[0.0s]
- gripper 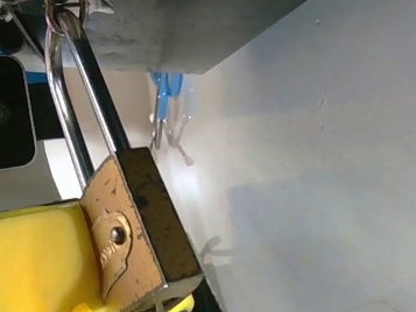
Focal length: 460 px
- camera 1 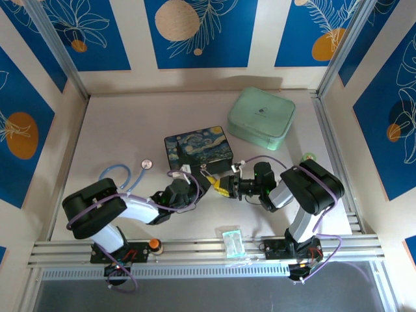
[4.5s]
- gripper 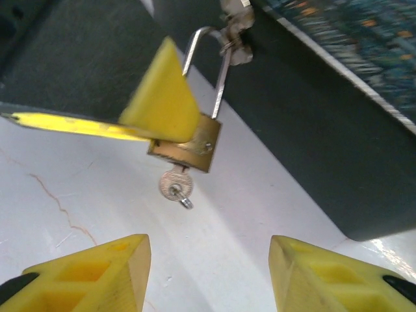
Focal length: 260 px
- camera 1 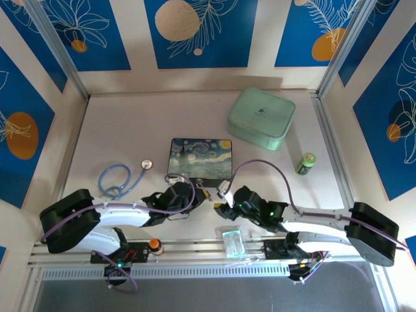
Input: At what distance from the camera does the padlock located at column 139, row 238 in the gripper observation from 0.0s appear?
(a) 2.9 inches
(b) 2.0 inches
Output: (a)
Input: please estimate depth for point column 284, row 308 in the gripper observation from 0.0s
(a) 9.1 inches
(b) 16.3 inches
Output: (a)
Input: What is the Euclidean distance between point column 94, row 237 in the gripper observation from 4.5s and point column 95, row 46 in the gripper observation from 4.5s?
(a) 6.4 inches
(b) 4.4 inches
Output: (b)
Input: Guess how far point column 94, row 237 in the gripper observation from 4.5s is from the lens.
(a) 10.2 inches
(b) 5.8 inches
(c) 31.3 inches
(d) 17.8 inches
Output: (b)
